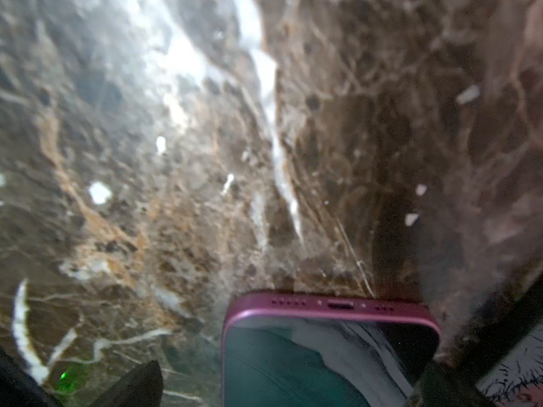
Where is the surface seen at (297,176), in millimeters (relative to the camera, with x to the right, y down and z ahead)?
(7, -6, 68)

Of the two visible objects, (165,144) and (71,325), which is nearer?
(165,144)

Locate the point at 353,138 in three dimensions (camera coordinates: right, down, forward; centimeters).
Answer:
(1.9, -1.4, 6.3)

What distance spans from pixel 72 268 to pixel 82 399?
0.242ft

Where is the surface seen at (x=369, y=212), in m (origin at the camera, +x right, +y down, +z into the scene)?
(0.026, 0.003, 0.071)

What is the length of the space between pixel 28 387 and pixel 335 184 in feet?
0.490

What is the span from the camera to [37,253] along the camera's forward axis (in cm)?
8.3

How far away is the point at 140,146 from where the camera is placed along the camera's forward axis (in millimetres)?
67

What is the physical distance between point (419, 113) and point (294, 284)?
2.17 inches

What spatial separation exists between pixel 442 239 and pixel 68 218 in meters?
0.104

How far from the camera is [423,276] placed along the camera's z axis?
79mm

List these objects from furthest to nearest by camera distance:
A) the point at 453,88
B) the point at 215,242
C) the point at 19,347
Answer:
the point at 19,347 > the point at 215,242 > the point at 453,88

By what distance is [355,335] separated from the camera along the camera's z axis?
83mm

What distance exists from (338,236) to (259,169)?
0.093 feet

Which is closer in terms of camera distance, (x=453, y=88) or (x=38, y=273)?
(x=453, y=88)

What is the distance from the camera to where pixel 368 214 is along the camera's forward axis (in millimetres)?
71

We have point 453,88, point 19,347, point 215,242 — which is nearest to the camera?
point 453,88

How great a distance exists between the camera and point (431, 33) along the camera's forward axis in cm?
5.3

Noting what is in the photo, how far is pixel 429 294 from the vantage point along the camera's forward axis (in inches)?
3.23

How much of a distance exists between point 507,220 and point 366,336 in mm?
51

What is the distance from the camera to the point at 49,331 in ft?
0.324

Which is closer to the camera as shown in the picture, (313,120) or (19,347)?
(313,120)

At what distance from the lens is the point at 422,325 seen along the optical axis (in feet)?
0.263
